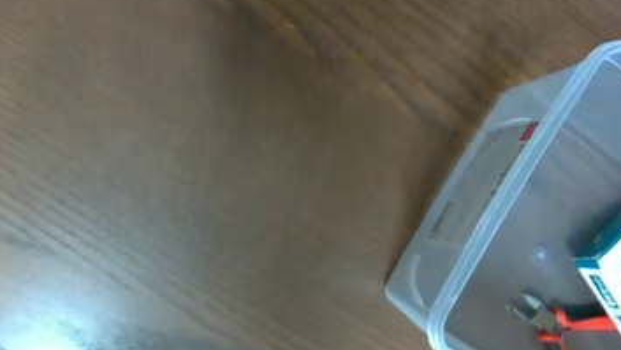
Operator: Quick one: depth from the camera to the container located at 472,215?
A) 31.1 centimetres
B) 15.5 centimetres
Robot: A
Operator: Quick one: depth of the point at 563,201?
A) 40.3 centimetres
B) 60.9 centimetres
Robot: A
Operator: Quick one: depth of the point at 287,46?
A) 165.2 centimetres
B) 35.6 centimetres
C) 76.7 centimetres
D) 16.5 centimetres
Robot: B
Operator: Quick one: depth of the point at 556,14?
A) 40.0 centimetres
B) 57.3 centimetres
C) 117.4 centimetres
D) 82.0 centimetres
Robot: A
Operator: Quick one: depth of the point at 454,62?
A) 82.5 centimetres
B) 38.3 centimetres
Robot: B
